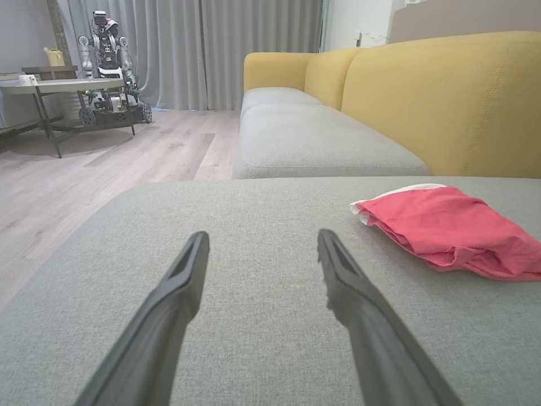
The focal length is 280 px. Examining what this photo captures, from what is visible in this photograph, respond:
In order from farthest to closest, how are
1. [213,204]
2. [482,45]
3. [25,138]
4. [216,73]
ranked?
[216,73]
[25,138]
[482,45]
[213,204]

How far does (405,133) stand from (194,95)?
3.283 meters

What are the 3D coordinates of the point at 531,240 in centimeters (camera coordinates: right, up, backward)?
(26.2, -3.8, -27.6)

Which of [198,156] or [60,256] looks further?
[198,156]

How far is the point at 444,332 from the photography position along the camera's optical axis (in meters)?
0.251

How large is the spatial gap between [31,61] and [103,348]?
3.438 metres

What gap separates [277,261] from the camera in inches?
12.50

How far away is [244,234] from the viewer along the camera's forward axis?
0.364 m

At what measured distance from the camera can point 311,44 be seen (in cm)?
348.0

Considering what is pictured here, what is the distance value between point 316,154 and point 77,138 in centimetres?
232.4

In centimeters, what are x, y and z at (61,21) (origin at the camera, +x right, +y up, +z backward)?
(-214.9, 186.9, -258.3)

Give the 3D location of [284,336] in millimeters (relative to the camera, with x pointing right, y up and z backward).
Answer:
(12, -117, -244)

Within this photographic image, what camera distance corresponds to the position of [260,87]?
279.2 centimetres

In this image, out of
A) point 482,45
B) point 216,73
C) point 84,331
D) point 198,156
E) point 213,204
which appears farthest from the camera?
point 216,73

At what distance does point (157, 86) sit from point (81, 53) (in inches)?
48.14

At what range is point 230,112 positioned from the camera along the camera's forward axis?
11.398ft

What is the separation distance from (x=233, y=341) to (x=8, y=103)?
8.479 feet

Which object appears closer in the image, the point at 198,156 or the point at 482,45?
the point at 482,45

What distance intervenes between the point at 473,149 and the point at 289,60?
7.725ft

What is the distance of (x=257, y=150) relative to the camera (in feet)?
2.681

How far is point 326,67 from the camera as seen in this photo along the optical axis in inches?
77.10

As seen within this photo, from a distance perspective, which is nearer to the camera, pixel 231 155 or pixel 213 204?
pixel 213 204

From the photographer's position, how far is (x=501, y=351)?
0.239 meters
